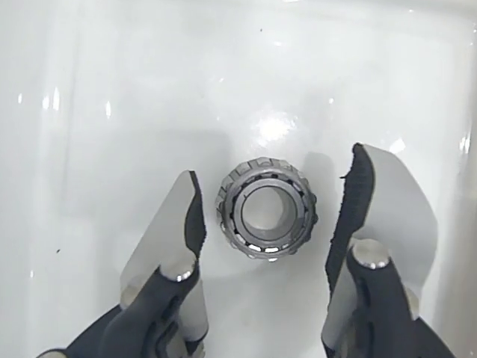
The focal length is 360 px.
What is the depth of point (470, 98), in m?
0.14
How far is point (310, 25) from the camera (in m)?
0.14
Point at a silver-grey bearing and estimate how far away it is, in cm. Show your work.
Position in the image: (264, 214)
Endpoints: (230, 172), (302, 245)
Span in the image = sqrt((302 - 230)^2 + (245 - 172)^2) = 103 px
Actual span ≈ 3.9 cm
Depth = focal length * actual span / span in the image = 360 * 3.9 / 103 = 13.6 cm
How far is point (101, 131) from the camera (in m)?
0.14
